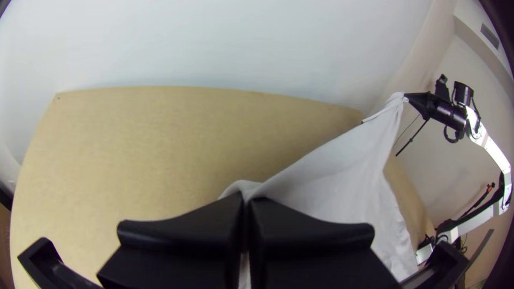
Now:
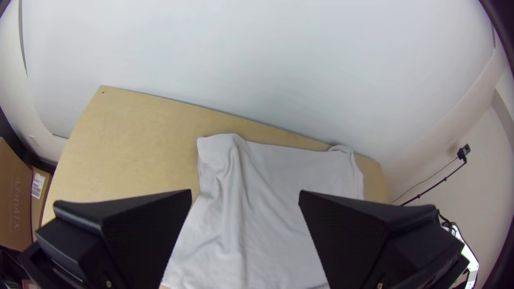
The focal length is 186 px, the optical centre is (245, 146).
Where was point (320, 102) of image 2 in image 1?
[275, 51]
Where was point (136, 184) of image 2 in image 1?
[91, 167]
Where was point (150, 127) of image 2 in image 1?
[103, 112]
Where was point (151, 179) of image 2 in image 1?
[106, 158]
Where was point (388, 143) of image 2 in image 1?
[362, 87]
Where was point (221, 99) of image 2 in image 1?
[172, 73]
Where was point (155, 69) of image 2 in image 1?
[102, 58]
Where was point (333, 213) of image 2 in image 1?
on the gripper
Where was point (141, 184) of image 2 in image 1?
[96, 165]
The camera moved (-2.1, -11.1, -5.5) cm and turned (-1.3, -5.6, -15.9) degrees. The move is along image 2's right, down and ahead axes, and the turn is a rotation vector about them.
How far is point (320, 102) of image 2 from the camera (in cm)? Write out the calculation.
Same point in image 1: (275, 51)
Lens distortion: too large to triangulate
Depth by eye ≈ 51.5 cm
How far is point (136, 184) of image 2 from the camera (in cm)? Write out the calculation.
Same point in image 1: (91, 167)
Lens distortion: too large to triangulate
Depth by eye ≈ 30.6 cm
